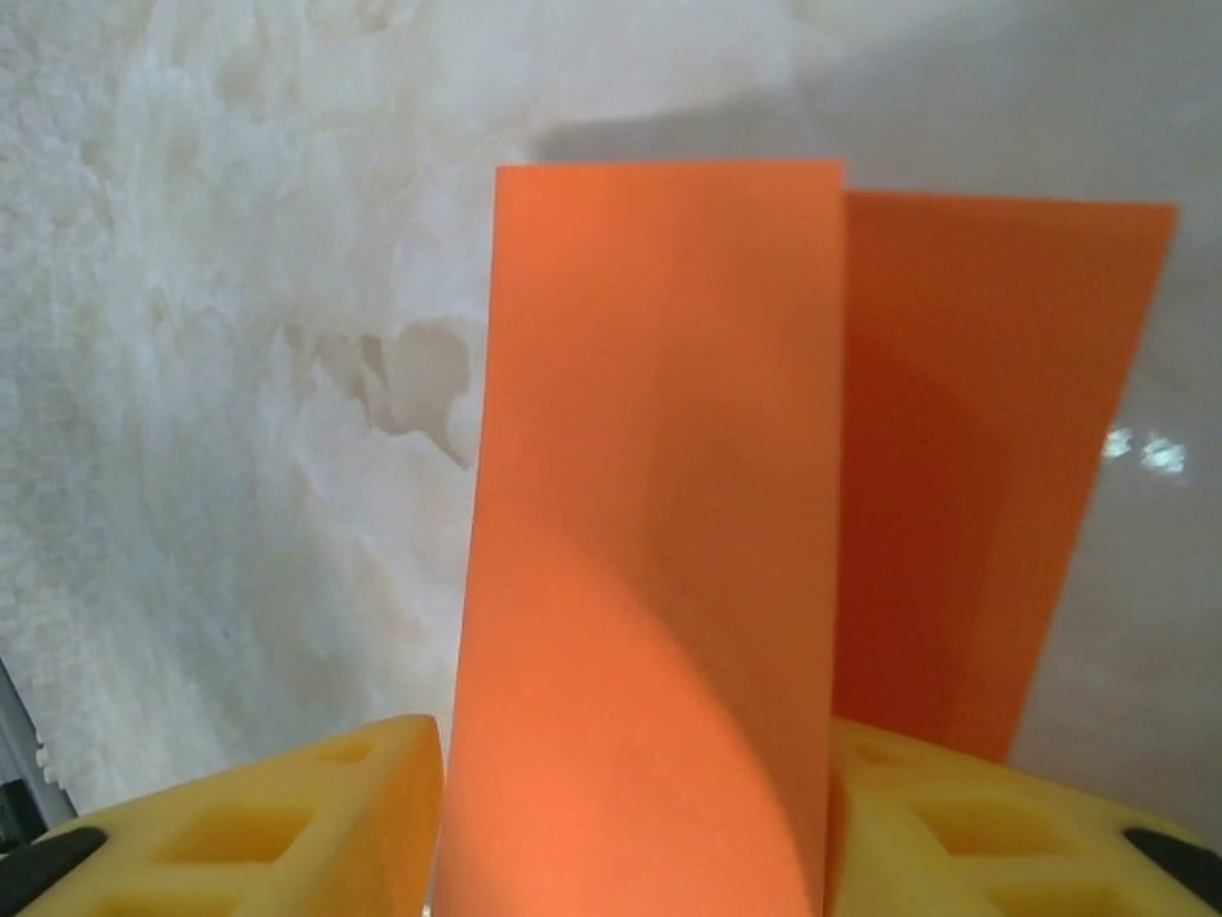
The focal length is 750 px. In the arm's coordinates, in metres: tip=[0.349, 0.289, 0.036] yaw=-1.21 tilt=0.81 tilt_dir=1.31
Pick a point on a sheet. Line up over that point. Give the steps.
Sheet: pixel (652, 537)
Going straight down, the gripper lands at: (616, 750)
Gap right in the picture ≈ 0.011 m
Gap up in the picture ≈ 0.028 m
Picture right, in the arm's axes = (cos(yaw), sin(yaw)) = (cos(-1.21), sin(-1.21)) = (0.353, -0.936)
Picture up, in the arm's axes = (-sin(yaw), cos(yaw)) = (0.936, 0.353)
Move = gap right × picture right + gap up × picture up = 0.011 × (0.353, -0.936) + 0.028 × (0.936, 0.353) = (0.030, 0.000) m
New position = tip + move = (0.349, 0.289) + (0.030, 0.000) = (0.379, 0.289) m
Length of the move = √(0.030² + 0.000²) = 0.030 m
Lined up before moving (within 0.02 m)? 0.030 ≥ 0.02, so no
